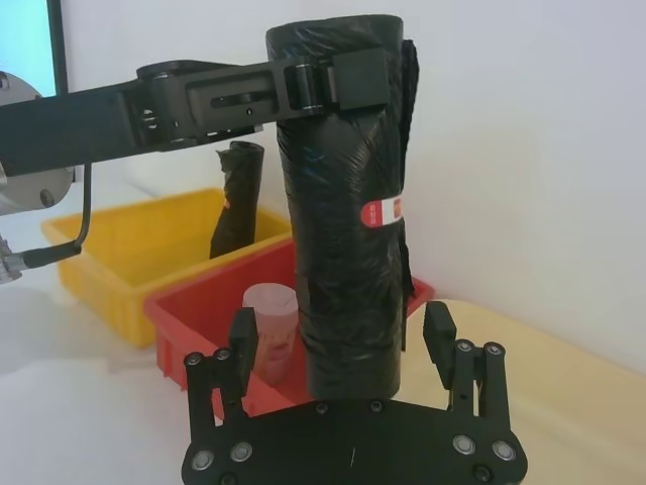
**Pick the nearer of the garbage bag at [343, 253] and pixel [605, 123].**
the garbage bag at [343, 253]

**the camera and pixel [170, 20] more than 24 centimeters apart? Return a boolean.**
true

**What distance separates pixel [272, 446] from the camera?**
10.5 centimeters

**From the camera, how far is pixel [622, 32]?**
28.8 centimeters

